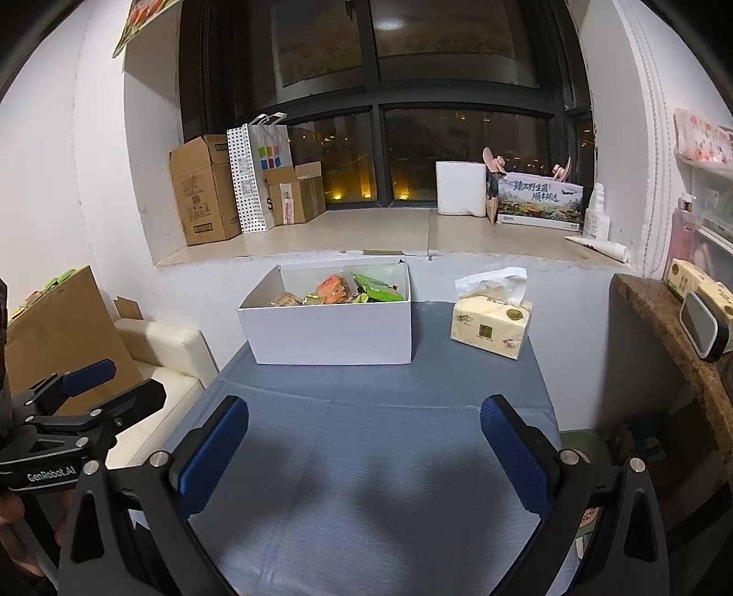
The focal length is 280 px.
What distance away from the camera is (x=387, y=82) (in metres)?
0.77

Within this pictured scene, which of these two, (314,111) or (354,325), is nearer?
(354,325)

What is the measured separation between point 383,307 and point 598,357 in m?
0.66

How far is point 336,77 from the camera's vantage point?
2.719 ft

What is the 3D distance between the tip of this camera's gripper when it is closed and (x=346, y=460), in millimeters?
239

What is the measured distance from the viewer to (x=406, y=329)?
0.43 meters

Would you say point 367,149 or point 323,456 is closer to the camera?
point 323,456

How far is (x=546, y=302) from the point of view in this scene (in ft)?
1.80

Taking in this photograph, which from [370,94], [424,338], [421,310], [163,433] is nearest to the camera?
[424,338]

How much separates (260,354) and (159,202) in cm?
78.5

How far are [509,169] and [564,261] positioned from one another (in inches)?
23.23

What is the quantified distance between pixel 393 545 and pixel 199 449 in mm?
258

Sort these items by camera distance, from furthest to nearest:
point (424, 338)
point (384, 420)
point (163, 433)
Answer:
1. point (163, 433)
2. point (424, 338)
3. point (384, 420)

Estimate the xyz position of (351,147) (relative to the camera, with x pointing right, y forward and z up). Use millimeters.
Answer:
(-40, 979, 676)

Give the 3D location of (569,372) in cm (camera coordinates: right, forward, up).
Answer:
(58.3, 62.1, -15.3)

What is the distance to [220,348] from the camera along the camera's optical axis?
91.3 cm

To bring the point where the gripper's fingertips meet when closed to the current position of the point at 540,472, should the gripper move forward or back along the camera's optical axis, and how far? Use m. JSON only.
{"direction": "back", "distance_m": 0.069}

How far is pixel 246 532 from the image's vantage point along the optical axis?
0.759 feet

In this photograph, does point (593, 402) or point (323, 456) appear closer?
point (323, 456)

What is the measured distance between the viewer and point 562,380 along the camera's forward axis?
64.2 cm

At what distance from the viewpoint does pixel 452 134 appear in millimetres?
856

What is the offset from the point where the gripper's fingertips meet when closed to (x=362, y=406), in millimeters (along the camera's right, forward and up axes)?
(0, 268, -93)

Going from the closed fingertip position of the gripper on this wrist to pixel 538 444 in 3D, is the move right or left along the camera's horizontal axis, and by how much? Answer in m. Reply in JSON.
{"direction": "right", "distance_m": 0.056}

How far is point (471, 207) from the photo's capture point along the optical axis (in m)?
0.82

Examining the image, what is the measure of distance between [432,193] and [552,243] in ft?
1.81

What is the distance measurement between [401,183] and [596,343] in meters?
0.89

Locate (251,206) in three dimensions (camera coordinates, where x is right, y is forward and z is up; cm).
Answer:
(-38.7, 89.1, 39.1)
